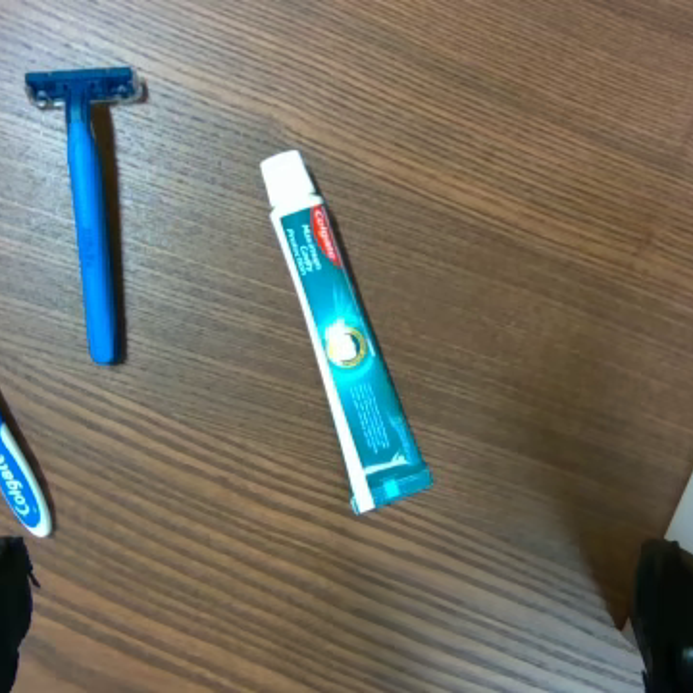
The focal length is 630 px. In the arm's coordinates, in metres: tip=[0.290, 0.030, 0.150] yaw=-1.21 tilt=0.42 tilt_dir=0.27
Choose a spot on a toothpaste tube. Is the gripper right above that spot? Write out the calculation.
Toothpaste tube: pixel (385, 468)
Going straight down, the gripper lands at: (316, 414)
Error right in the image ~ 0.028 m
Error up in the image ~ -0.020 m
Image right, in the arm's axes = (cos(yaw), sin(yaw)) = (cos(-1.21), sin(-1.21)) = (0.353, -0.936)
Image up, in the arm's axes = (-sin(yaw), cos(yaw)) = (0.936, 0.353)
Move = error right * image right + error up * image up = 0.028 * (0.353, -0.936) + (-0.020) * (0.936, 0.353) = (-0.009, -0.033) m
Target = tip + move = (0.290, 0.030) + (-0.009, -0.033) = (0.281, -0.003) m
Distance to move = sqrt((-0.009)**2 + (-0.033)**2) = 0.034 m
Lined up (within 0.02 m)? 0.034 >= 0.02, so no
